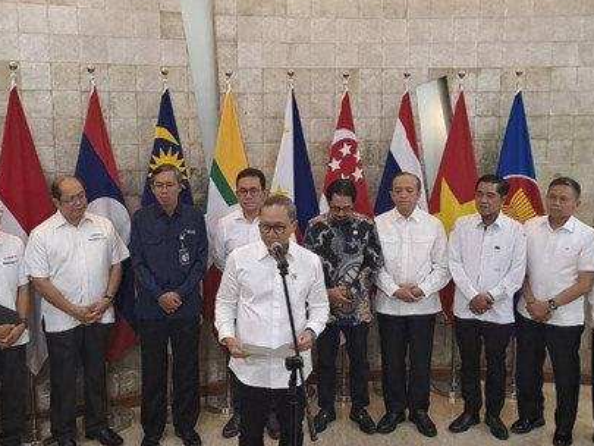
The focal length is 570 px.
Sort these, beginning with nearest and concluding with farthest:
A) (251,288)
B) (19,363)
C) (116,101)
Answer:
(251,288) < (19,363) < (116,101)

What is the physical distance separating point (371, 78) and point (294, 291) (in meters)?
2.57

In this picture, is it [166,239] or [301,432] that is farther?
[166,239]

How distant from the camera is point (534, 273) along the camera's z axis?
364 cm

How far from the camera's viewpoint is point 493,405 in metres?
3.86

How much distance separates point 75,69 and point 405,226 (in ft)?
8.48

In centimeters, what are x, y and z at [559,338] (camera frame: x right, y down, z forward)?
(165, 72, 360)

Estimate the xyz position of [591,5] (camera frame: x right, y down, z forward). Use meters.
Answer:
(2.35, -1.74, 4.54)

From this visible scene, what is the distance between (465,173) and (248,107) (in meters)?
1.77

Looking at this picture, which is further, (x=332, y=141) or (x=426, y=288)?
(x=332, y=141)

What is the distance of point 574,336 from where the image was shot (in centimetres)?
360

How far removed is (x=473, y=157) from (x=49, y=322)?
3.22 m

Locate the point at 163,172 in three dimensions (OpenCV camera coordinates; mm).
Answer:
(-805, -305, 3445)

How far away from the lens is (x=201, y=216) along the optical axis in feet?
12.0

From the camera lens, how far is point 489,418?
12.7 ft

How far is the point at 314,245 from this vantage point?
3.66 m

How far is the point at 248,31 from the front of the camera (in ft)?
14.6

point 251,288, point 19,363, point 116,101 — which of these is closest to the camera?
point 251,288

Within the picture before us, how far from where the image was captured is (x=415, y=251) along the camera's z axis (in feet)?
12.3

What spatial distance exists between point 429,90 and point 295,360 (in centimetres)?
321

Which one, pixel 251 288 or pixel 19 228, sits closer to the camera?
pixel 251 288

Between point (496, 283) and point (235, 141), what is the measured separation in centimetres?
208

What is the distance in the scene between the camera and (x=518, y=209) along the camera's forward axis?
4353mm
